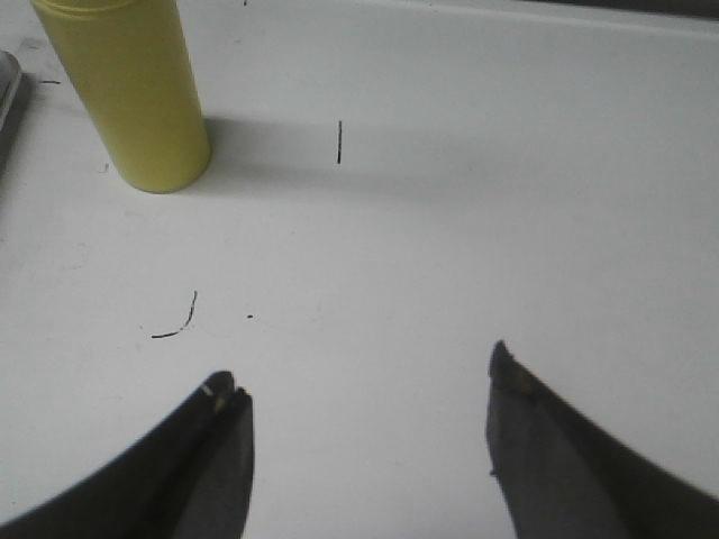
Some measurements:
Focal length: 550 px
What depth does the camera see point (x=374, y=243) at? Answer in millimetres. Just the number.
368
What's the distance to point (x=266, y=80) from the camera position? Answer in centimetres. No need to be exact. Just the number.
42
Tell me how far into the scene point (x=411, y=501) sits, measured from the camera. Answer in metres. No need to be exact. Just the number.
0.30
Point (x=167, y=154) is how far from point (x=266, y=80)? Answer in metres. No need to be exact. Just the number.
0.12
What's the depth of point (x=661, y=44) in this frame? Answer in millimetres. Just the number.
481
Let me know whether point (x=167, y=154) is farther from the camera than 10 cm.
Yes
